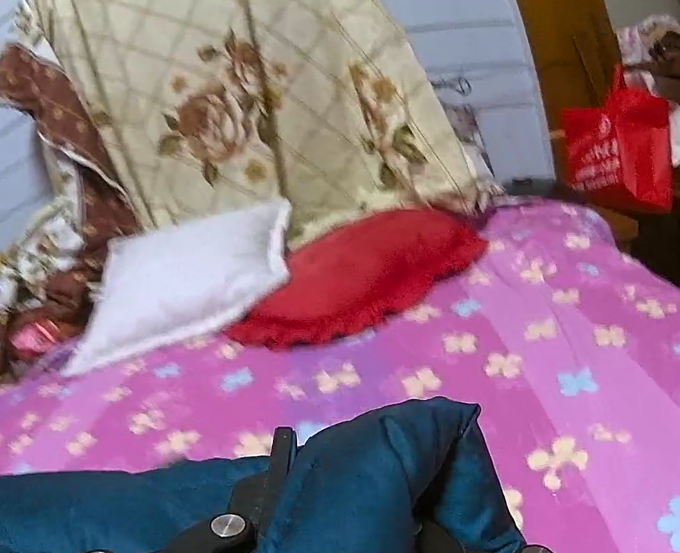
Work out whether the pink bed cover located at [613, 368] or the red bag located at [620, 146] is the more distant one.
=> the red bag
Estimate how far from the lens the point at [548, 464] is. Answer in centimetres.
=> 25.3 centimetres
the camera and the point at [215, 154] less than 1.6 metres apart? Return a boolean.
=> true
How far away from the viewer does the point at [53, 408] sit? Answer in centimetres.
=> 50.3 centimetres
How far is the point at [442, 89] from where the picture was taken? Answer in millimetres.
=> 1002 millimetres
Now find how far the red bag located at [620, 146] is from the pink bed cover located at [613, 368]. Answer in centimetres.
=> 71.2 centimetres
